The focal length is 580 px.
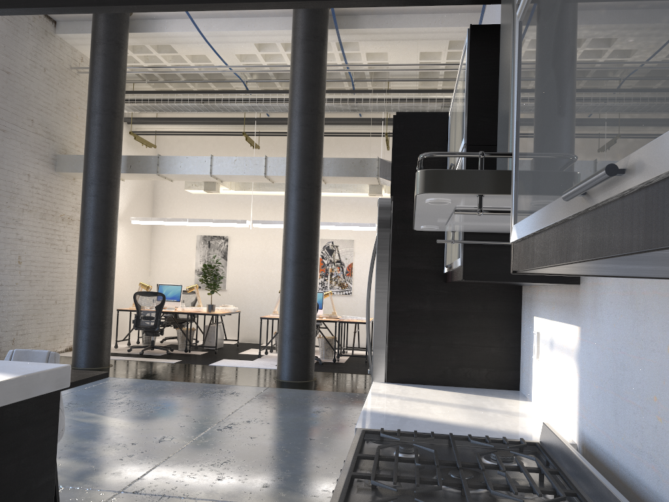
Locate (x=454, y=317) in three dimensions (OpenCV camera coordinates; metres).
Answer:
(0.56, 0.27, 2.72)

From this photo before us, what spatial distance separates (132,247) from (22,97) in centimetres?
420

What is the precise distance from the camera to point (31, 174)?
8.91 metres

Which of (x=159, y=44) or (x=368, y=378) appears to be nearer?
(x=368, y=378)

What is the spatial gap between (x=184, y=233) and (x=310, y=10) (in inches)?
252

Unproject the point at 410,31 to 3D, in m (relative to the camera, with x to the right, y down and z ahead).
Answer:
(1.15, -3.45, 8.74)

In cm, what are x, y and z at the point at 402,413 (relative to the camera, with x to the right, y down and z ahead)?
(25, 55, 208)

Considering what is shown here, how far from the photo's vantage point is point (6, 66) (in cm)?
829

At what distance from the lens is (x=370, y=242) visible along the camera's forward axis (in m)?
12.4

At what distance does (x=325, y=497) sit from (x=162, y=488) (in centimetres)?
104

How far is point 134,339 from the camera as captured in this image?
12426 mm

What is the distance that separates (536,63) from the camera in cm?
79

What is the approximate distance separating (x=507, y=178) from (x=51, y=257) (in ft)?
31.9

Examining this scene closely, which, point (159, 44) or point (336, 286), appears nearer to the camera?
point (159, 44)

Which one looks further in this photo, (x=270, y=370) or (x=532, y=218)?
(x=270, y=370)

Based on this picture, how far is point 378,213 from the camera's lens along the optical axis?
2.79m

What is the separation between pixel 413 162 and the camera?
2782 millimetres

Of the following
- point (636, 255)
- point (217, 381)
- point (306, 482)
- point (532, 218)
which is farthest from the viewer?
point (217, 381)

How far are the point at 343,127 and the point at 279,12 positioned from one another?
312 centimetres

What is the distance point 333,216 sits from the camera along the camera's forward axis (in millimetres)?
12573

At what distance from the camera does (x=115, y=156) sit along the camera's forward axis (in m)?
8.63

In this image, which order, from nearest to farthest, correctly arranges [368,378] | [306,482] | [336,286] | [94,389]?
1. [306,482]
2. [94,389]
3. [368,378]
4. [336,286]

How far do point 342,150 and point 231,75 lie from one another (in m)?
2.92
